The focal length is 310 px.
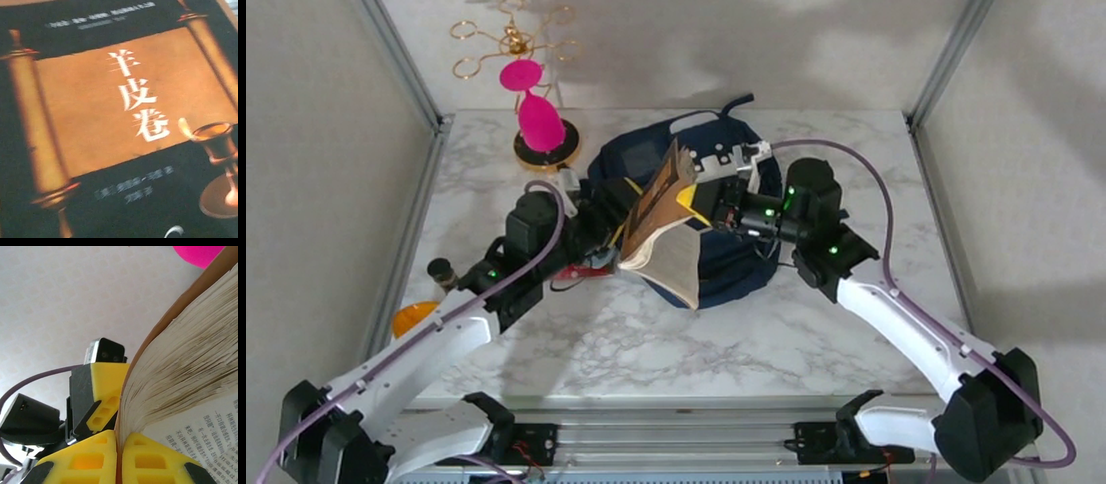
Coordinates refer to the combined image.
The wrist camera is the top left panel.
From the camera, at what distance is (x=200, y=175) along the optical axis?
0.129 m

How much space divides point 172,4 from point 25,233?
13.3 cm

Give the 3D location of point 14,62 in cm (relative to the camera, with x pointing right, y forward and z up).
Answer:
(-4.8, 14.3, 2.7)

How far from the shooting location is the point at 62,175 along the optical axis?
12.4cm

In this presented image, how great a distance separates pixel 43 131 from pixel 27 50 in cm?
4.3

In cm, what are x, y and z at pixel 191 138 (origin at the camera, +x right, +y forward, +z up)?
(3.2, 13.5, -0.8)

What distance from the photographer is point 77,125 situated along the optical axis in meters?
0.133

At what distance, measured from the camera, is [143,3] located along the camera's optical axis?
165mm

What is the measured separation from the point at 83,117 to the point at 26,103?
0.084 feet

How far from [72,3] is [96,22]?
1.8 centimetres

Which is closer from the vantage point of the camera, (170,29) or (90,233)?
(90,233)

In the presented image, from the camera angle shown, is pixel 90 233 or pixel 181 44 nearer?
pixel 90 233

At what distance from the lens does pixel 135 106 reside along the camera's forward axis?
0.139 m

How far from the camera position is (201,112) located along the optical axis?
14.0 centimetres

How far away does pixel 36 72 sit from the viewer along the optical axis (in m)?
0.141

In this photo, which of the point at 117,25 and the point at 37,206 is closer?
the point at 37,206

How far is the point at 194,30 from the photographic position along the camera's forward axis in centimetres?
16.0

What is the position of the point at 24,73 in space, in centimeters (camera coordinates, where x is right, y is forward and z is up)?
(-4.3, 14.1, 2.1)

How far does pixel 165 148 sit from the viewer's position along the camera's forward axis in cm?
13.2

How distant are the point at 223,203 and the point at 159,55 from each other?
0.242ft

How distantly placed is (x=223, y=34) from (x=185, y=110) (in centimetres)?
5.3
